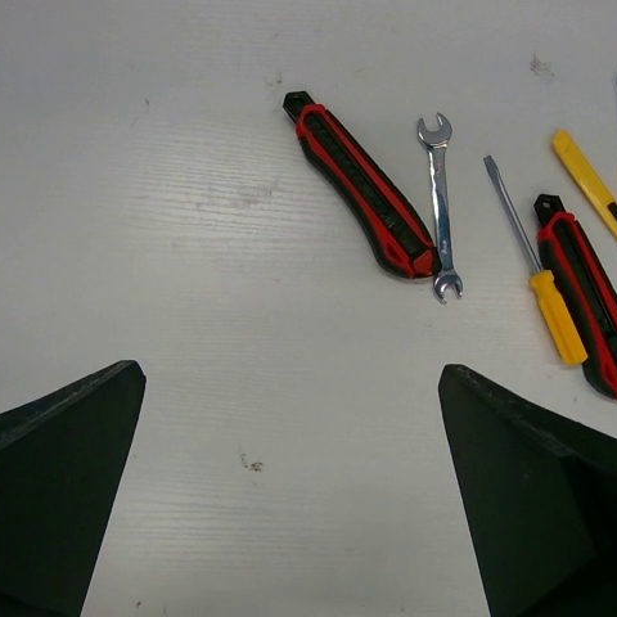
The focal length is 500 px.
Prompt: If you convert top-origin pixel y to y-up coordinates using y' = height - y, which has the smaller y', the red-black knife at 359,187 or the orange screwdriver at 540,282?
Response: the orange screwdriver

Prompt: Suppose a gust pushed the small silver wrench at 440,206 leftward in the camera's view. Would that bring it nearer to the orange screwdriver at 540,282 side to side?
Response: no

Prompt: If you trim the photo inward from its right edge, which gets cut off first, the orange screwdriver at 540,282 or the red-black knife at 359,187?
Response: the orange screwdriver

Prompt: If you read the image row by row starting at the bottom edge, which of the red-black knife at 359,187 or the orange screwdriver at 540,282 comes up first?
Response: the orange screwdriver

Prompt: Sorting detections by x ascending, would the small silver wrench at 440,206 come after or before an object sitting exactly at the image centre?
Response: after

